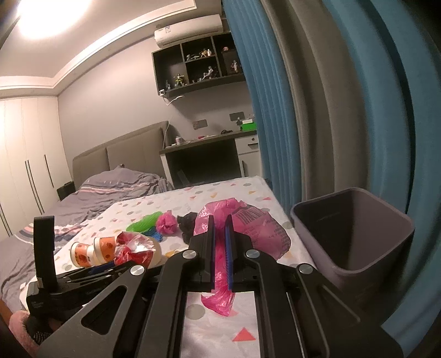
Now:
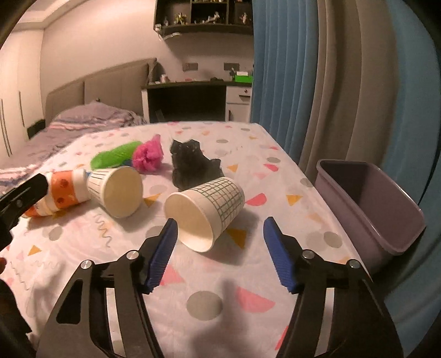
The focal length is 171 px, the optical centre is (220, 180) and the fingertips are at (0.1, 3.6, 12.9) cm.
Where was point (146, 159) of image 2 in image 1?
[165, 226]
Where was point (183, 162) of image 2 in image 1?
[186, 229]
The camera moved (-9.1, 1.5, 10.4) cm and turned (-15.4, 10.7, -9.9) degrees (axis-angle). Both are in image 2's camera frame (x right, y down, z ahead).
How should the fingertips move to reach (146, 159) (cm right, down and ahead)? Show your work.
Same point in image 1: (165, 226)
Lens distortion: small
Corrected for the turn = (165, 226) rotated by (15.4, -10.7, 9.9) degrees = (126, 167)
Parallax in x = 126 − 146 = -20 px
Pixels from centre = 126 − 220 = -94 px
Depth = (focal length × move right − pixels from centre × move ahead) / parallax = (171 × (-9.1) − (-94) × 10.4) / (-20) = (-1556.1 − (-977.6)) / (-20) = -578.5 / (-20) = 28.9 cm
Right of the camera ≈ -13.4 cm
Down from the camera ≈ -3.9 cm
Offset = (right, down, depth) − fingertips = (-13.4, -3.9, 28.9) − (0.1, 3.6, 12.9) = (-13.5, -7.5, 16.0) cm
Is that point where the fingertips would close? no
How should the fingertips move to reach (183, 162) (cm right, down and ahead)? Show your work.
Same point in image 1: (186, 229)
Lens distortion: too large to triangulate
Depth ≈ 22.4 cm
Right of the camera = (x − centre x) × depth / focal length = (183 − 220) × 22.4 / 171 = -4.8 cm
Down from the camera = (y − centre y) × depth / focal length = (162 − 180) × 22.4 / 171 = -2.4 cm
Offset = (right, down, depth) − fingertips = (-4.8, -2.4, 22.4) − (0.1, 3.6, 12.9) = (-4.9, -6.0, 9.5) cm
Is that point where the fingertips would close? no
